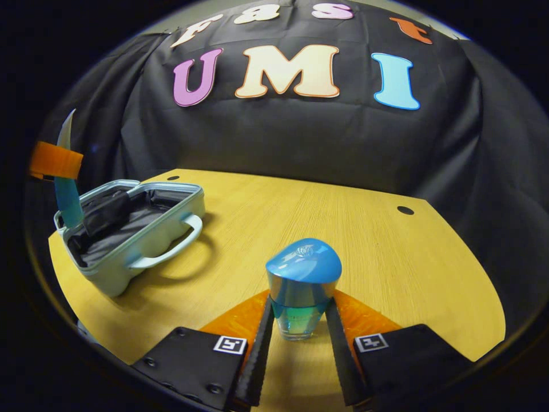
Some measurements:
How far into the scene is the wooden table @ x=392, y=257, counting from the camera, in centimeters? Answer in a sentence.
Its depth is about 26.3 centimeters.

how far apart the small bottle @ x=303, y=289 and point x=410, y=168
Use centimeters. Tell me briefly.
roughly 65.7 centimeters

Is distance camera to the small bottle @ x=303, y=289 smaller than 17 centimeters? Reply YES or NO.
YES

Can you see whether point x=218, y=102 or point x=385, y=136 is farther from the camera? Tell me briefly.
Probably point x=218, y=102.

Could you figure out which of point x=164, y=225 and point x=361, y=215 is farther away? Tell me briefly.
Looks like point x=361, y=215.

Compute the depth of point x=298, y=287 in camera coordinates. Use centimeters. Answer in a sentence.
That's 8.9 centimeters.

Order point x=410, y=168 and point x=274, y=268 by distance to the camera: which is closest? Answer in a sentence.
That's point x=274, y=268.

